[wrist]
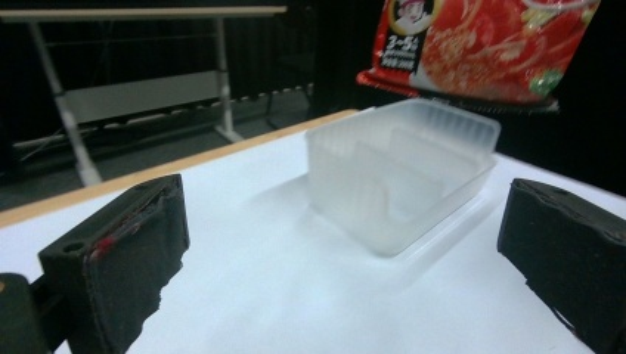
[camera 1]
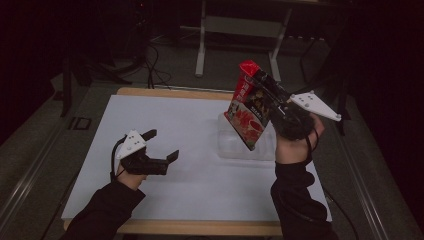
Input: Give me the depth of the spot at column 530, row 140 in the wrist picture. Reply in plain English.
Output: Seen from the camera, the spot at column 530, row 140 in the wrist picture lies at a depth of 62.8 cm.
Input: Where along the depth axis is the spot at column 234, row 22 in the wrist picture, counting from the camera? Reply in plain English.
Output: The range from the camera to the spot at column 234, row 22 in the wrist picture is 224.1 cm.
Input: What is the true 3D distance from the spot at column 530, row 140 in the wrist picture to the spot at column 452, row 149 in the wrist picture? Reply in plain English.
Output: The estimated distance from the spot at column 452, row 149 in the wrist picture to the spot at column 530, row 140 in the wrist picture is 30.1 cm.
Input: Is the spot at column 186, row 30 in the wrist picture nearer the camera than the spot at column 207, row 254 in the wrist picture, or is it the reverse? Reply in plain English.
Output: Checking the spot at column 186, row 30 in the wrist picture against the spot at column 207, row 254 in the wrist picture, the one with less depth is the spot at column 207, row 254 in the wrist picture.
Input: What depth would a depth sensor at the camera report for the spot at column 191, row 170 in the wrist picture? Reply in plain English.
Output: The estimated depth of the spot at column 191, row 170 in the wrist picture from the camera is 44.4 cm.
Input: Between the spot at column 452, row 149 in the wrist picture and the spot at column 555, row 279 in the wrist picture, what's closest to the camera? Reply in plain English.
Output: In the comparison between the spot at column 452, row 149 in the wrist picture and the spot at column 555, row 279 in the wrist picture, the closer to the camera is the spot at column 555, row 279 in the wrist picture.
